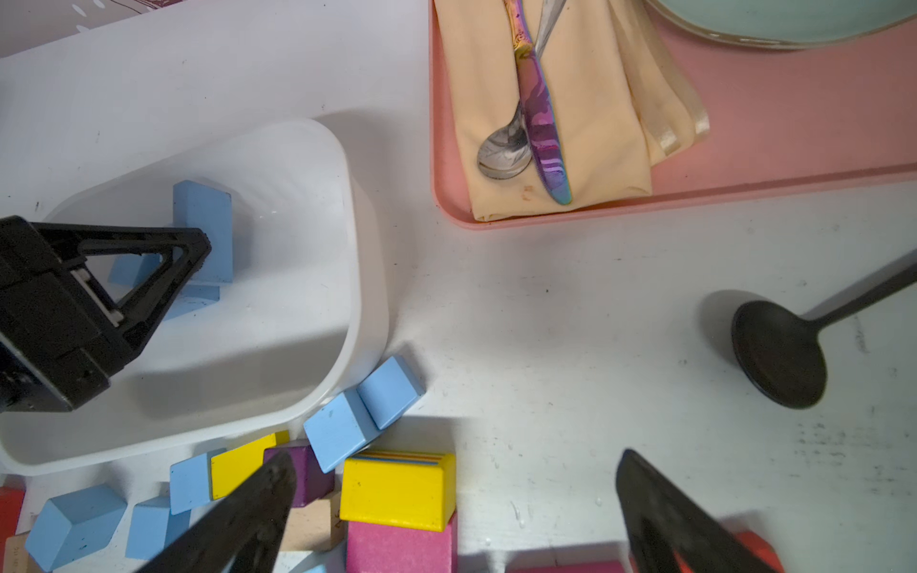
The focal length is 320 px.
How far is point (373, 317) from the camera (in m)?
0.175
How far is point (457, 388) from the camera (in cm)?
20.1
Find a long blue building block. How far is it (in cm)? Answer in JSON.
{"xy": [189, 474], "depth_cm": 21.1}
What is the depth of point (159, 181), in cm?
21.9
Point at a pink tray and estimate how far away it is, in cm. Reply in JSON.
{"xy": [813, 118], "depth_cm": 18.9}
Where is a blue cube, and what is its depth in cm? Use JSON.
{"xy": [389, 390], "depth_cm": 19.4}
